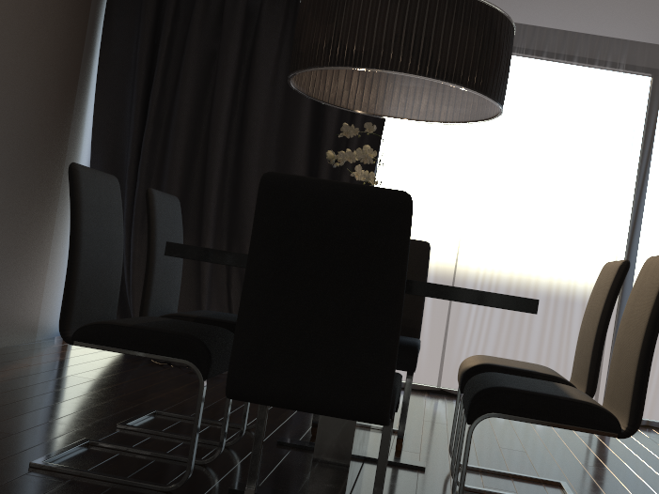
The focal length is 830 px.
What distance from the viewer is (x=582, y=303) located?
5.64m

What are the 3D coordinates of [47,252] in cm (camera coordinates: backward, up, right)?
(-534, -3, -179)

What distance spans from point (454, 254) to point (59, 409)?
3053mm

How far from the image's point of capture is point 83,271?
8.76ft

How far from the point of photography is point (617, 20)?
4.93m

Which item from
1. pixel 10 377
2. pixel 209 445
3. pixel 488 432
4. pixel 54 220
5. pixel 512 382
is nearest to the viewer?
pixel 512 382

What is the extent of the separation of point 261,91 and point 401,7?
118 inches

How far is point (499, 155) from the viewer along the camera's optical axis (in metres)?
5.67

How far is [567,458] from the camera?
4057mm

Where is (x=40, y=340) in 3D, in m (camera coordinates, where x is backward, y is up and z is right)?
(-5.43, -0.61, -1.87)

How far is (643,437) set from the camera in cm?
517

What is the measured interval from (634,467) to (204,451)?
7.38 ft

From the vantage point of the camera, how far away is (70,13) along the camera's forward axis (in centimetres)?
512

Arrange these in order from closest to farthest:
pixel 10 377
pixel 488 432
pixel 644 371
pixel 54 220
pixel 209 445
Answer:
pixel 644 371
pixel 209 445
pixel 10 377
pixel 488 432
pixel 54 220

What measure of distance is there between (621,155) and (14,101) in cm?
392

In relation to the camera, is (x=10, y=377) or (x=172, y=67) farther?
(x=172, y=67)

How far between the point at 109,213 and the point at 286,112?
2.93 m

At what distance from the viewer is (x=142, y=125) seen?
5.66 meters

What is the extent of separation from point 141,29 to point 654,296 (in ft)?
13.8

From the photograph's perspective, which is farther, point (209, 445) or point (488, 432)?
point (488, 432)

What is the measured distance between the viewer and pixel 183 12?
570cm

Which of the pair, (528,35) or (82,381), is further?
(528,35)

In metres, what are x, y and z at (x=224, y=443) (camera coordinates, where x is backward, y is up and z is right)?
(-2.93, -0.70, -0.37)
